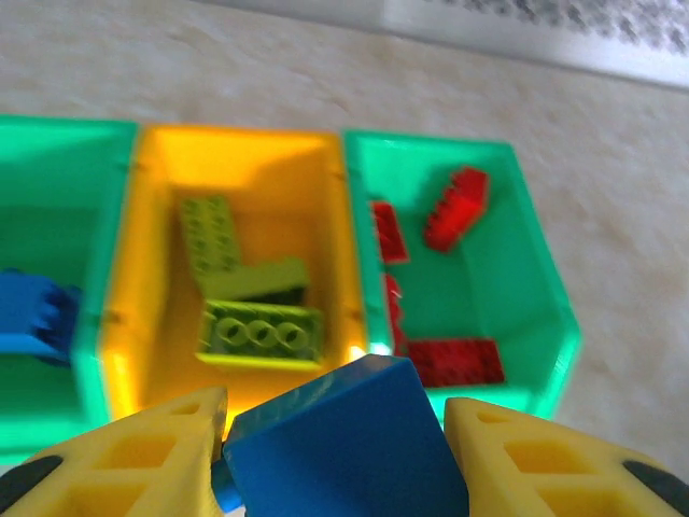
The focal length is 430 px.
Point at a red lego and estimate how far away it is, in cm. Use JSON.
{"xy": [463, 204], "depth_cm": 27.9}
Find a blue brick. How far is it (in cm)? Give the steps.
Pixel: (350, 444)
Endpoints: (229, 436), (443, 436)
Apparent size = 443 − 229 = 214 px
Actual size ≈ 3.9 cm
Depth = focal length × actual size / apparent size = 430 × 3.9 / 214 = 7.8 cm
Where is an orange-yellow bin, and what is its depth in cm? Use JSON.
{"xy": [283, 180], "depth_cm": 29.0}
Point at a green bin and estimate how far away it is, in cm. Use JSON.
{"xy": [496, 288], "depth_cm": 29.4}
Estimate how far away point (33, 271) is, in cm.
27.4
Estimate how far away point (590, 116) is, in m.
0.446
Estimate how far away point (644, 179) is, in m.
0.415
